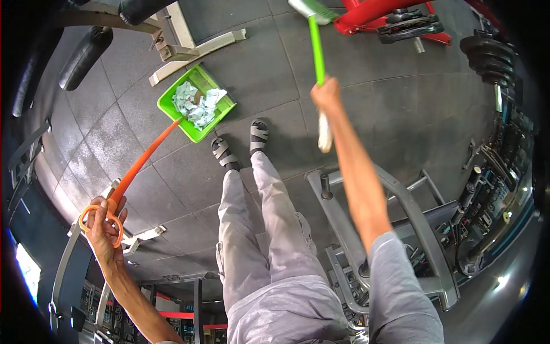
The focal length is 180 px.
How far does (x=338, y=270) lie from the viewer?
1698 mm

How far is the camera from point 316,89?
15.70 inches

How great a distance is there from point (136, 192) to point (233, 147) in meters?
0.873

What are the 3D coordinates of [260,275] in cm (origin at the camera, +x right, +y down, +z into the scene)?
(-4.5, 29.9, 46.9)

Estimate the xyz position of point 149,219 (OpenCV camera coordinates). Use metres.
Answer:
(-1.106, 0.385, 1.229)

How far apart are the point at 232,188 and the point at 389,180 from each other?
36.03 inches

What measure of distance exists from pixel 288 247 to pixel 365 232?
272 millimetres

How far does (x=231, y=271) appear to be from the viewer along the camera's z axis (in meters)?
0.482

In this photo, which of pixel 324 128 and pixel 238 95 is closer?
pixel 324 128

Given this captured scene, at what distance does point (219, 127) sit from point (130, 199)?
994 millimetres

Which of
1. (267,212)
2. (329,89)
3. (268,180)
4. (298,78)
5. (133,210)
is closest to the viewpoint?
(329,89)

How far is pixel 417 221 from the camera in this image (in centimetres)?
66.5

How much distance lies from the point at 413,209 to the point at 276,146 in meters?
0.874

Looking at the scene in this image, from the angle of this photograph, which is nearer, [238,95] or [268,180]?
[268,180]

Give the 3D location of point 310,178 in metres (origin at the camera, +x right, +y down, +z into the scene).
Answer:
(0.239, 0.017, 1.177)

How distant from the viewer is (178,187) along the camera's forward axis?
108.7 cm

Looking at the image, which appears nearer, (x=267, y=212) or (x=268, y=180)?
(x=267, y=212)

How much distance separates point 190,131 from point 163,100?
21.8 centimetres

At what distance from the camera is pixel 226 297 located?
41.8 centimetres

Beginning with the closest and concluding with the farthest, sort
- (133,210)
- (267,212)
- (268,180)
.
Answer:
1. (267,212)
2. (268,180)
3. (133,210)

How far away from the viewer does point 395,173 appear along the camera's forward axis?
4.825ft

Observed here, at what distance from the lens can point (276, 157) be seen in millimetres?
1076

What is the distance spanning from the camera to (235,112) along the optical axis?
2.995ft
